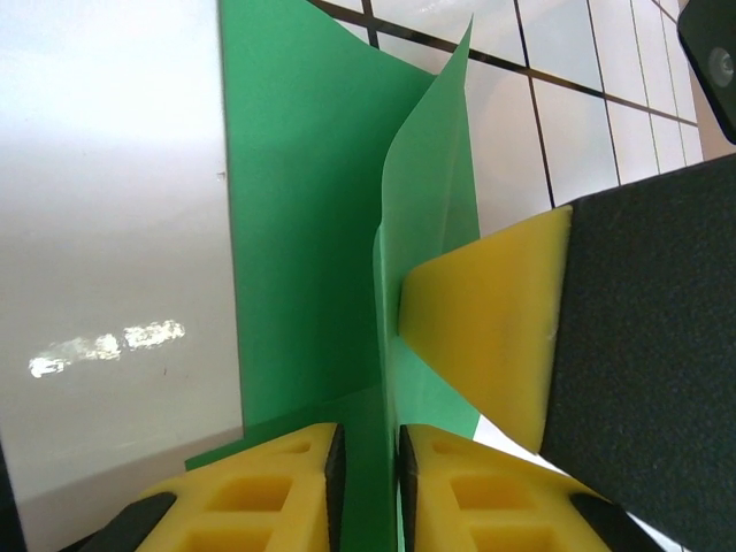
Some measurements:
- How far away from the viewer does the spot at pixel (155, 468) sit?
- 7.7 centimeters
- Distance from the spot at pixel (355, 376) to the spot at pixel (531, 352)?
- 5.4 centimeters
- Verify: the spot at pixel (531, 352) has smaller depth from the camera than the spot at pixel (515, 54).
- yes
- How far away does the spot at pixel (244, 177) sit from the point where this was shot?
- 9.4 centimeters
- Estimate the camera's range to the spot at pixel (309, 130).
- 10.8 centimeters
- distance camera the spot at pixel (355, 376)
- 11.0 centimeters
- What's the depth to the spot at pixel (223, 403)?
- 8.7 centimeters
